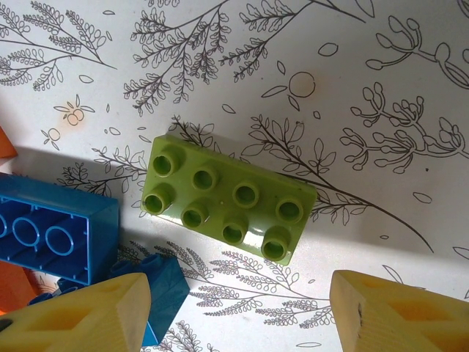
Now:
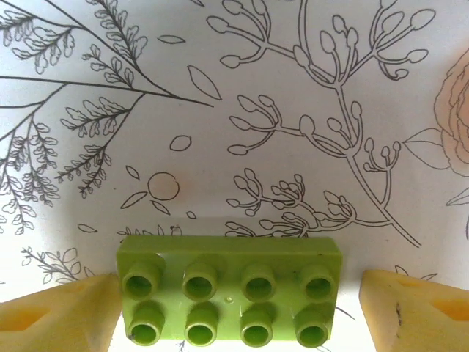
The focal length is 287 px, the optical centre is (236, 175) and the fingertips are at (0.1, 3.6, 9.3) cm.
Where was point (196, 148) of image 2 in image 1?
[340, 56]
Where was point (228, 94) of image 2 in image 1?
[381, 14]
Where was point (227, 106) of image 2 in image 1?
[377, 24]
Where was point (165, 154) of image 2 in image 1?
[312, 57]
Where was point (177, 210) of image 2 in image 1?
[307, 108]
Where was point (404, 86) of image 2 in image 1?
out of view
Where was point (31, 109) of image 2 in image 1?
[220, 1]
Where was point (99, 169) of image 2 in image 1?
[255, 59]
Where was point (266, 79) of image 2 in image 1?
[419, 5]
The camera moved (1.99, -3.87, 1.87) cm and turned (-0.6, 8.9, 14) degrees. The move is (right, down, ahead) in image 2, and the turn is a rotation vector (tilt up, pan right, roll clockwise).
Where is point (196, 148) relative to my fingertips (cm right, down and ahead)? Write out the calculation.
In image 1: (340, 56)
Lens distortion: small
Without the rotation = (340, 56) rotated by (0.6, -8.9, -14) degrees = (262, 41)
Shift in y = 41 - 148 = -107 px
Pixels from centre = 41 - 175 = -134 px
Depth = (focal length · move down - pixels from centre · move ahead) / shift = (287 · (-3.87) - (-134) · 1.87) / (-107) = (-1110.69 - (-250.58)) / (-107) = -860.11 / (-107) = 8.0 cm
Right of the camera = (x - centre x) · depth / focal length = (196 - 236) · 8.0 / 287 = -1.1 cm
Down from the camera = (y - centre y) · depth / focal length = (148 - 175) · 8.0 / 287 = -0.8 cm
Offset = (right, down, depth) - fingertips = (-1.1, -0.8, 8.0) - (0.1, 3.6, 9.3) = (-1.2, -4.4, -1.3) cm
Between the fingers? no
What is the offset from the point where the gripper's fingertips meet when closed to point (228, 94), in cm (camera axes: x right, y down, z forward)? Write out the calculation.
In image 1: (381, 14)
Lens distortion: small
Without the rotation = (381, 14) rotated by (0.6, -8.9, -14) degrees = (289, -5)
Shift in y = -5 - 94 = -99 px
Pixels from centre = -5 - 175 = -180 px
Depth = (focal length · move down - pixels from centre · move ahead) / shift = (287 · (-3.87) - (-180) · 1.87) / (-99) = (-1110.69 - (-336.6)) / (-99) = -774.09 / (-99) = 7.8 cm
Right of the camera = (x - centre x) · depth / focal length = (228 - 236) · 7.8 / 287 = -0.2 cm
Down from the camera = (y - centre y) · depth / focal length = (94 - 175) · 7.8 / 287 = -2.2 cm
Offset = (right, down, depth) - fingertips = (-0.2, -2.2, 7.8) - (0.1, 3.6, 9.3) = (-0.3, -5.8, -1.5) cm
Between the fingers? no
